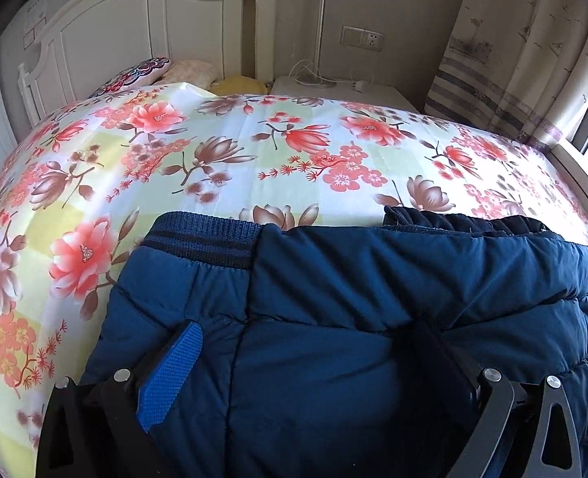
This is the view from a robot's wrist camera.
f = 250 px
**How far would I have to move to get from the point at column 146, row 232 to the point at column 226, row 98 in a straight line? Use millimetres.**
Around 254 millimetres, point to point.

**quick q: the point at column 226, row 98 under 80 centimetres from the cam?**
Yes.

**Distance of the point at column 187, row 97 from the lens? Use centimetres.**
I'd estimate 30.8 centimetres.

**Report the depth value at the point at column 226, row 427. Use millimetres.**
The point at column 226, row 427 sits about 79 millimetres away.

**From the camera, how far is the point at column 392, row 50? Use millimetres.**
Close to 738 millimetres.

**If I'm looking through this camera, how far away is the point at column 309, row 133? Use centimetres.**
25.8 centimetres or so.

